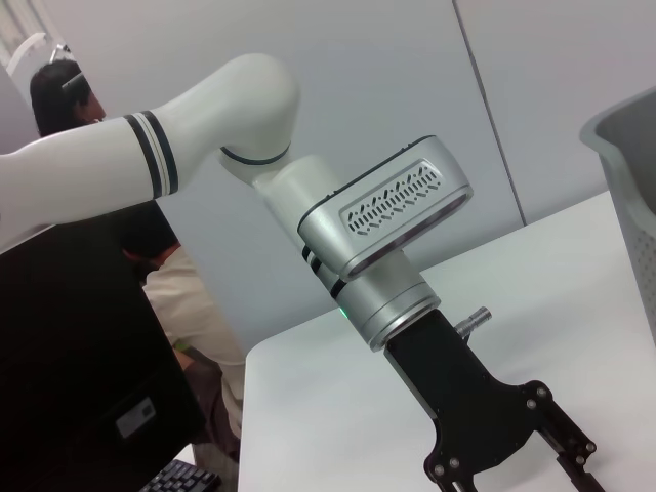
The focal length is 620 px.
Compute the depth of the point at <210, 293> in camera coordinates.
0.764 m
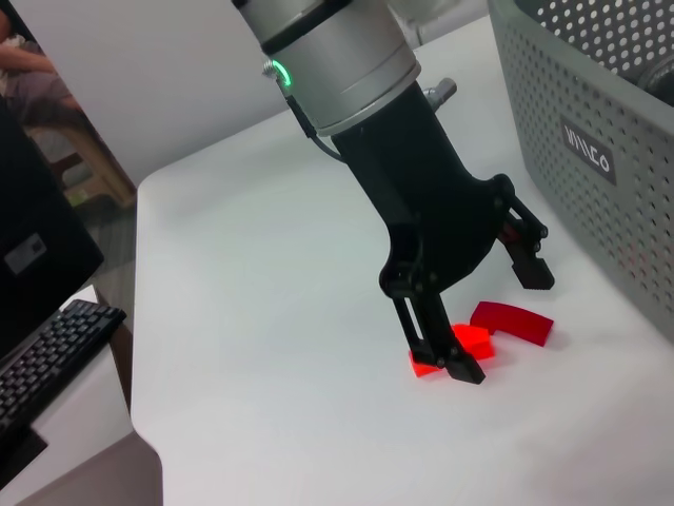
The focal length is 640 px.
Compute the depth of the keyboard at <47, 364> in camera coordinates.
0.887 m
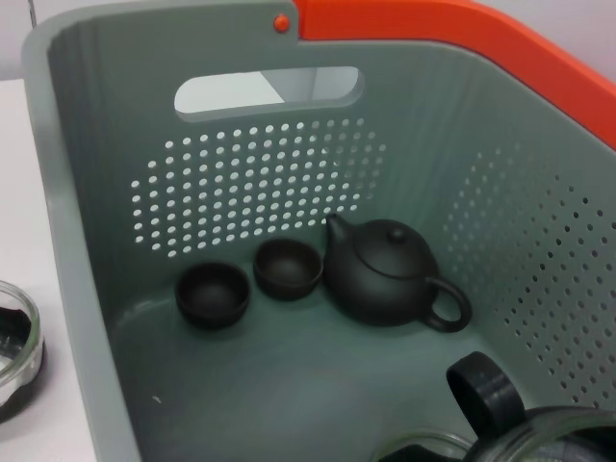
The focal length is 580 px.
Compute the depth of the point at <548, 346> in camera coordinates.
0.361 m
